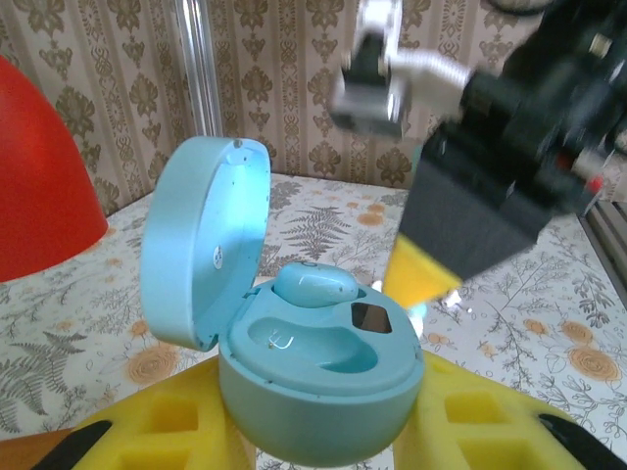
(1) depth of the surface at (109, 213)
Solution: 63.0 centimetres
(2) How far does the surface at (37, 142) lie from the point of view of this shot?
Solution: 17.1 centimetres
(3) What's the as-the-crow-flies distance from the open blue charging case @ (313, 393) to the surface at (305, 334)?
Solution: 1.7 centimetres
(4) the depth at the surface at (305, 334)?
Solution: 7.3 centimetres
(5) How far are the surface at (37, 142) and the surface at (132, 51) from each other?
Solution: 55.0 centimetres
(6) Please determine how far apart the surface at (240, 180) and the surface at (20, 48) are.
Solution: 55.8 centimetres
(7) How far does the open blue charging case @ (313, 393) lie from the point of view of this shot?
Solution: 5.7 centimetres
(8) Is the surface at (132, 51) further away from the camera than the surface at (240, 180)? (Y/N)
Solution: Y
